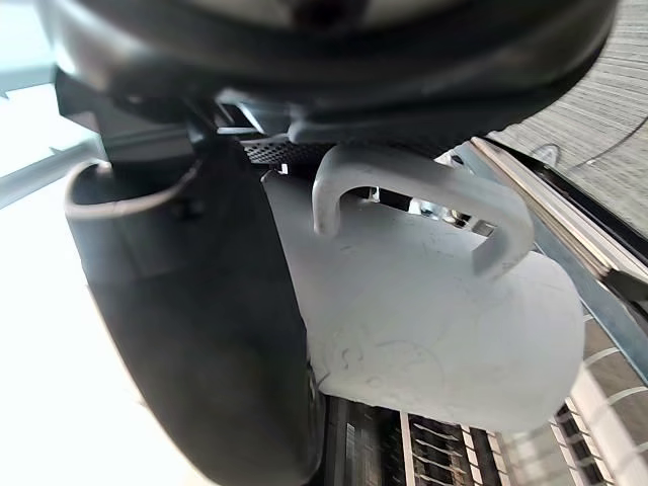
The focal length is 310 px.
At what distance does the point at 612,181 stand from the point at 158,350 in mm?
1203

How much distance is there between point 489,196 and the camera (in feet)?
0.23

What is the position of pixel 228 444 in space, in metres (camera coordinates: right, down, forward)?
(-0.023, 0.045, 0.070)

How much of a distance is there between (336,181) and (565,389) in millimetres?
92

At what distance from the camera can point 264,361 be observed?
0.211 ft

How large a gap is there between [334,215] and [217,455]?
0.07m

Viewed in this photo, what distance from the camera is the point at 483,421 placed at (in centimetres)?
9.4

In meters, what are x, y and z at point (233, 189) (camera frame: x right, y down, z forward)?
(-0.018, -0.011, 0.058)

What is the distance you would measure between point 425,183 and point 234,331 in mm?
52

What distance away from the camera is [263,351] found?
0.209ft

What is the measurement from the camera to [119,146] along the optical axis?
0.05m

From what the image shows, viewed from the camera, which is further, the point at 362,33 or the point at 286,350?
the point at 286,350

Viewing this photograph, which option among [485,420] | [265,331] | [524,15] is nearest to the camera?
[524,15]

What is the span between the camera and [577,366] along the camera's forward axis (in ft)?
0.30

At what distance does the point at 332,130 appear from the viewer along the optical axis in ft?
0.19

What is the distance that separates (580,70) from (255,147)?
67mm

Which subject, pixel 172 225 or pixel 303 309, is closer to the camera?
pixel 172 225

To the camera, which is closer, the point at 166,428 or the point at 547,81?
the point at 547,81

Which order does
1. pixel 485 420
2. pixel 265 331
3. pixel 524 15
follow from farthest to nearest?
1. pixel 485 420
2. pixel 265 331
3. pixel 524 15

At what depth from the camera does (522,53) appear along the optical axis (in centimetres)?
4.1

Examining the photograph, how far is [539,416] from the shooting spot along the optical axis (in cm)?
9.2

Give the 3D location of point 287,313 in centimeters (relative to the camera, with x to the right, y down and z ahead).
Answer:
(-0.9, 1.4, 6.6)
